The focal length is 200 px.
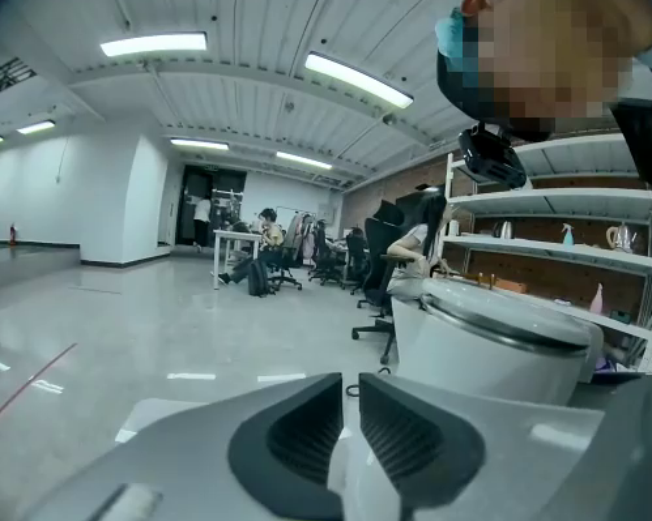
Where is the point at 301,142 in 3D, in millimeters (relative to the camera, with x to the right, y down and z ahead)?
(-565, -2517, 3926)

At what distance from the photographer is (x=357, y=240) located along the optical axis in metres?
3.095

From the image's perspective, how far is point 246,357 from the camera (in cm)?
107.6

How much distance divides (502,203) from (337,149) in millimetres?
3490

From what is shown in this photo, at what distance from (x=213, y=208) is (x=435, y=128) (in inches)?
201.90

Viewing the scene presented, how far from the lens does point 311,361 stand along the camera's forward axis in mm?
1132

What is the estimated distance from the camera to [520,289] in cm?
112.6

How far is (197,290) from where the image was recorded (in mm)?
2202

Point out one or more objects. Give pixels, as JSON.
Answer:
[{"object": "kettle", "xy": [621, 239]}]

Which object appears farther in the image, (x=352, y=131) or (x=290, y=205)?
(x=290, y=205)

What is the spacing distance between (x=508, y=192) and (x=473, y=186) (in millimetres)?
974

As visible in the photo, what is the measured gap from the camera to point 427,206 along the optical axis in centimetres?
117.4

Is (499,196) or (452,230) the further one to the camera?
(452,230)

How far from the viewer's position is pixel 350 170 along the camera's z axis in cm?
451.3

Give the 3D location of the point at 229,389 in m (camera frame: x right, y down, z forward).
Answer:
(-0.469, 0.596, 0.778)

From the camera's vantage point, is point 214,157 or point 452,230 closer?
point 452,230

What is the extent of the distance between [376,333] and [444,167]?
2679 mm

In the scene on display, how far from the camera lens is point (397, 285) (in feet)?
4.180
